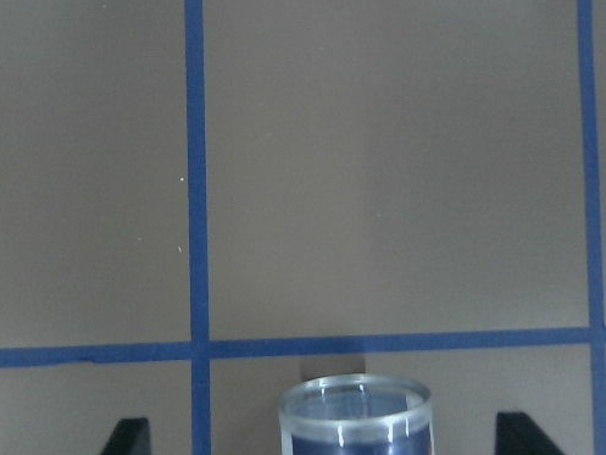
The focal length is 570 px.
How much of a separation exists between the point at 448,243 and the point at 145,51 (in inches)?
7.98

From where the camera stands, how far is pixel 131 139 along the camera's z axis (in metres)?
0.30

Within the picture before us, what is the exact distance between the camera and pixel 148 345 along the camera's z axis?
0.30m

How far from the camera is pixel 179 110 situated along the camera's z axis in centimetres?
30.9

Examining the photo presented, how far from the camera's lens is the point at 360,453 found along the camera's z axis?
26.3 centimetres

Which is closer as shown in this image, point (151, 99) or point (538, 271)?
point (151, 99)

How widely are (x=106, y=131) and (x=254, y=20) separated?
0.10 m

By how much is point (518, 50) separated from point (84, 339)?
30.1 cm

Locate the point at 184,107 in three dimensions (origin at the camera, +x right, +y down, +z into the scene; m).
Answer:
(-0.065, -0.066, 0.310)

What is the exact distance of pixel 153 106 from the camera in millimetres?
306

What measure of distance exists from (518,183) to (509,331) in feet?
0.29

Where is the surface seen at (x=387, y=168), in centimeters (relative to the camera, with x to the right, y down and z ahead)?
(4.8, -3.4, 33.0)

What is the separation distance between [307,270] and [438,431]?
11.9 centimetres

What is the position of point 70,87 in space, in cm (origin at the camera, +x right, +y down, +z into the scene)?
(-12.5, -7.6, 29.9)

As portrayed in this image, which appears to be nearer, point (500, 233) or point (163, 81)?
point (163, 81)

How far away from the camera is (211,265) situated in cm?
30.9

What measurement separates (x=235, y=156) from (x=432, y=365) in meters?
0.16

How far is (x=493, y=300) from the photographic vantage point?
1.108ft

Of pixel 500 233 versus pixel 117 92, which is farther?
pixel 500 233

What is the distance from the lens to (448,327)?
1.089 ft

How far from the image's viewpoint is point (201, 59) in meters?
0.31
